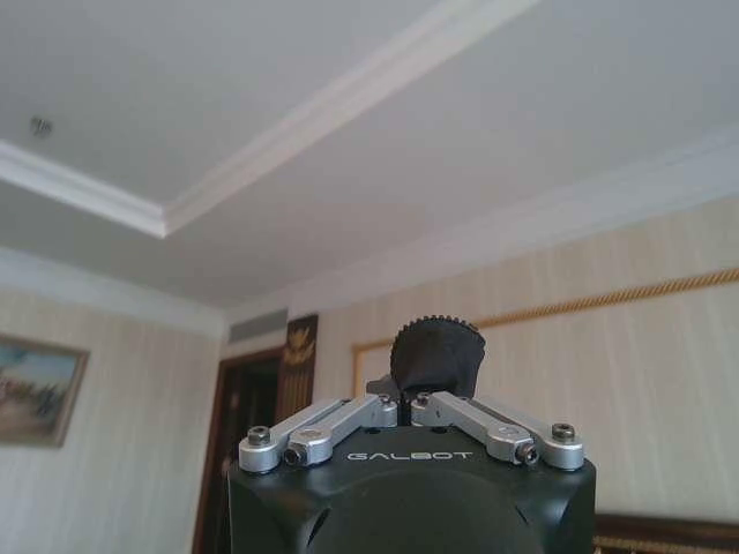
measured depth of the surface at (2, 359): 9 ft
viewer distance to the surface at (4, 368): 9 ft
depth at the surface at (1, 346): 9 ft
